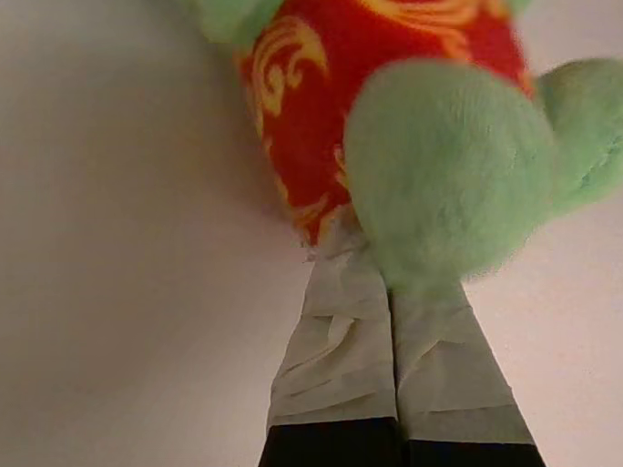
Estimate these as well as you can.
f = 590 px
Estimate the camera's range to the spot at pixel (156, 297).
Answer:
165 mm
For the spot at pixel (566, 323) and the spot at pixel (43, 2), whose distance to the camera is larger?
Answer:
the spot at pixel (566, 323)
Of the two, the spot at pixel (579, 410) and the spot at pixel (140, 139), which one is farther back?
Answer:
the spot at pixel (579, 410)
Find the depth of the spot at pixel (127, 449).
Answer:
153 mm
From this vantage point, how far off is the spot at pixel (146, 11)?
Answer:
179 mm
